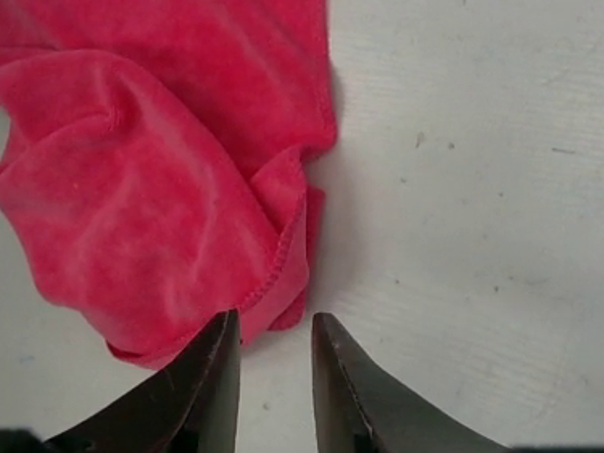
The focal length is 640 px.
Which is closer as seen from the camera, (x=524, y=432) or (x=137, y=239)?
(x=524, y=432)

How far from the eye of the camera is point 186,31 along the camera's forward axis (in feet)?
1.156

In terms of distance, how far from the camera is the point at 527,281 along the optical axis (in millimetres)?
282

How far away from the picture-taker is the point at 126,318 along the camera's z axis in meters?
0.344

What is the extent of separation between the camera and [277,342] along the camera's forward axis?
0.335 m

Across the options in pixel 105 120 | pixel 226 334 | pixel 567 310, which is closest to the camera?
pixel 226 334

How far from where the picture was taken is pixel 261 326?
12.00 inches

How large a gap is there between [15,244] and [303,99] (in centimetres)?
22.9

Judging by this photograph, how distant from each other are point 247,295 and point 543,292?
135 mm

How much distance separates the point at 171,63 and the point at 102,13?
0.064 m

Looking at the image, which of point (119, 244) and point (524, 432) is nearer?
point (524, 432)

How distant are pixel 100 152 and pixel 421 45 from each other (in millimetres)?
174

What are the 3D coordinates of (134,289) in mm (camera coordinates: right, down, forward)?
(-91, 34, 339)

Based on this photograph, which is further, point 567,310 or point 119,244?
point 119,244

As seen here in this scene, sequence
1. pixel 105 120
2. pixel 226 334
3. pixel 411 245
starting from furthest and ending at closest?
pixel 105 120 → pixel 411 245 → pixel 226 334

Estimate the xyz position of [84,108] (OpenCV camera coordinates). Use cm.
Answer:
(-11.7, -6.3, 33.8)

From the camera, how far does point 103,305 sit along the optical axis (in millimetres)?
341

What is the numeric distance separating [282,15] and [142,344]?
0.632ft

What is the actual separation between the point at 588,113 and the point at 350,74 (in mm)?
110

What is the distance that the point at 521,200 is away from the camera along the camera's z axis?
28.3 cm

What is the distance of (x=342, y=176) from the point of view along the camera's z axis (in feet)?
1.047

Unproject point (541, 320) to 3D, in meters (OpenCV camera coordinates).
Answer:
(0.105, 0.041, 0.280)

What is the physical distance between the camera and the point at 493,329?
0.289 meters
